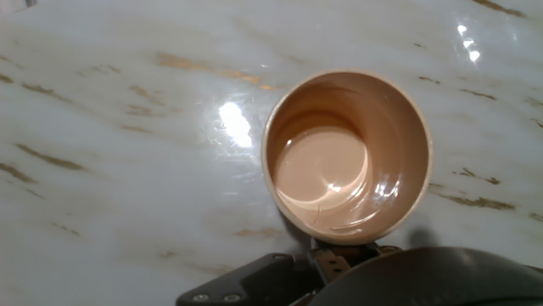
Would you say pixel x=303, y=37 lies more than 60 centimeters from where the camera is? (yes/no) no
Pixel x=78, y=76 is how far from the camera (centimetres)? roughly 37.7 centimeters
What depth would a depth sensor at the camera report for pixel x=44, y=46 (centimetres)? roughly 37.9 centimeters
